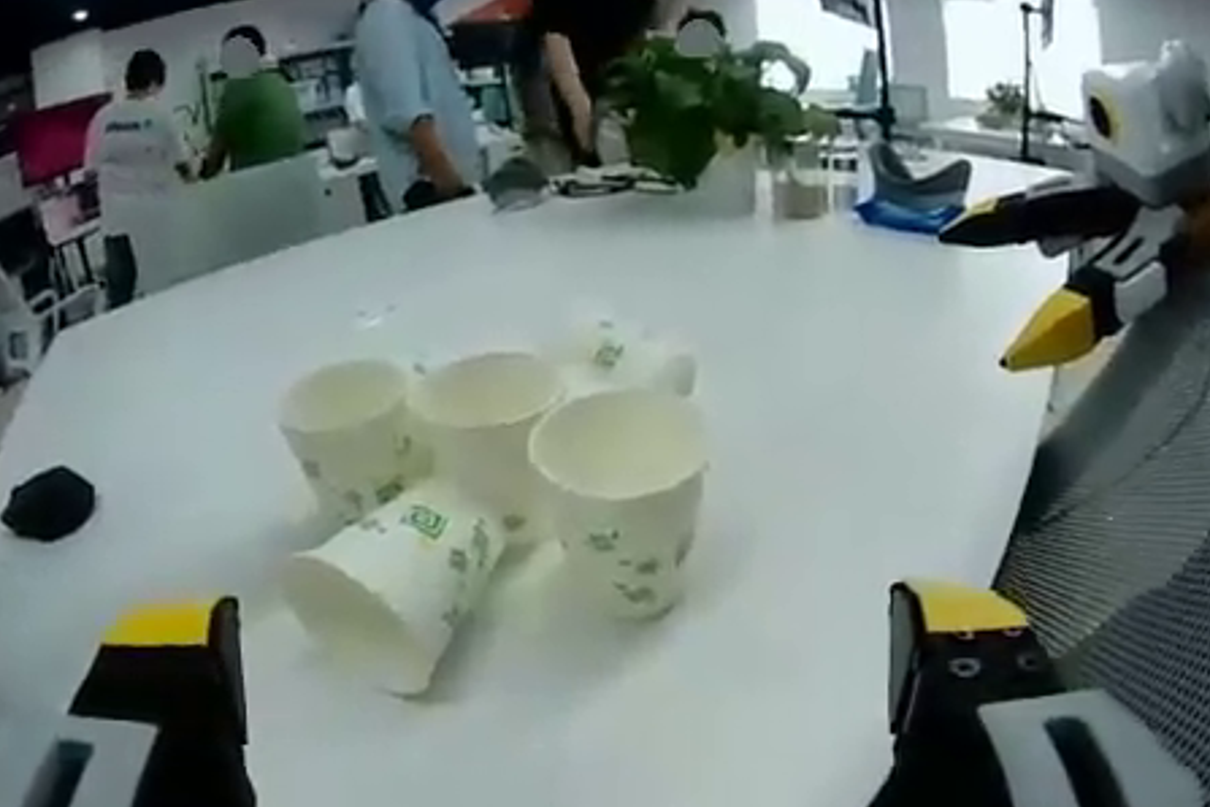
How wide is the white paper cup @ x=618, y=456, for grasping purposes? 0.054m.
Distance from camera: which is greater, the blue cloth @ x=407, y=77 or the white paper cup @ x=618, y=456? The blue cloth.
